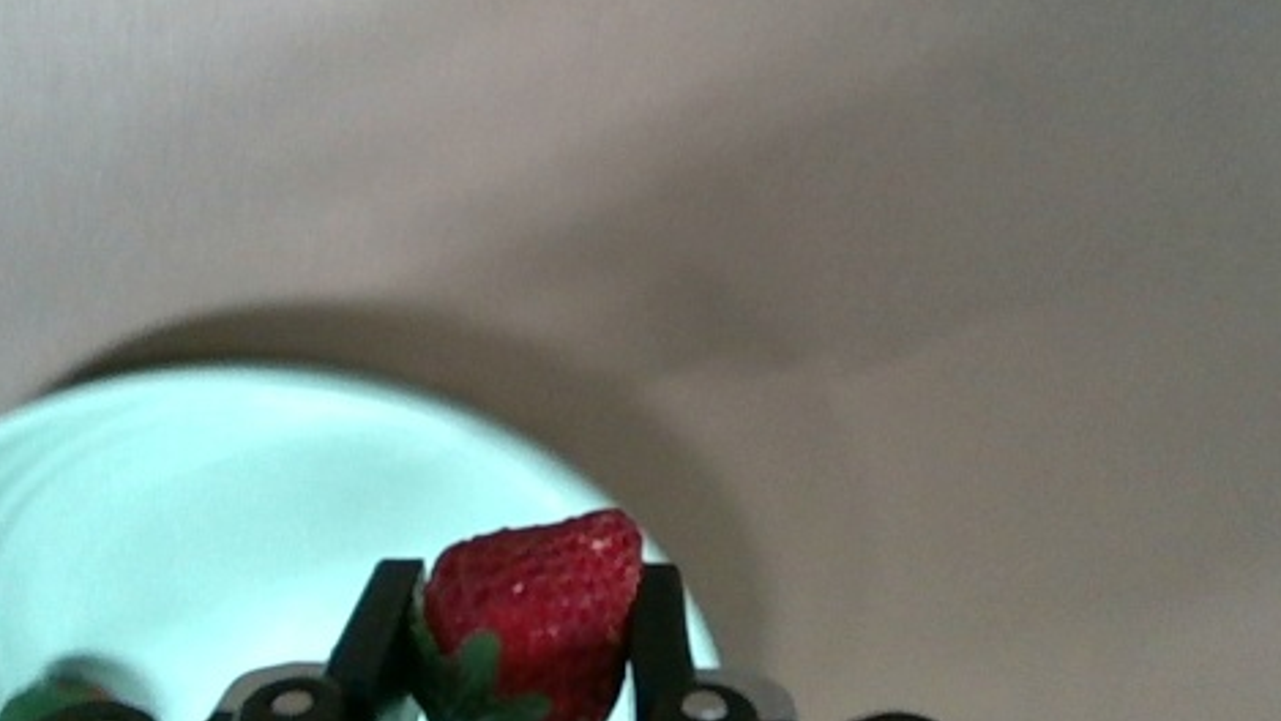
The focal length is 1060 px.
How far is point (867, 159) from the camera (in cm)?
20.6
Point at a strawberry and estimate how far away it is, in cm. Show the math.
Location: (523, 607)
Edges: (419, 647), (626, 647)
Span in the image = 626 - 419 = 207 px
Actual span ≈ 2.7 cm
Depth = focal length · actual span / span in the image = 1060 · 2.7 / 207 = 13.8 cm
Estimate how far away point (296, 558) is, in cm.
23.9
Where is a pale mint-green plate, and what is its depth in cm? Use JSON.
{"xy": [173, 525], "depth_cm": 23.5}
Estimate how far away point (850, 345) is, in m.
0.222
